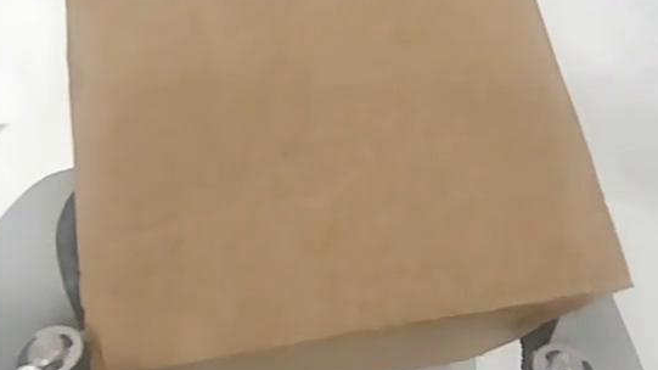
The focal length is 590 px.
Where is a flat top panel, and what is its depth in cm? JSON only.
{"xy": [316, 124], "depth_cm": 9.0}
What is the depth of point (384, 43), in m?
0.09
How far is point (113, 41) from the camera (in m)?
0.10
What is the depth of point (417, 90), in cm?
9.2
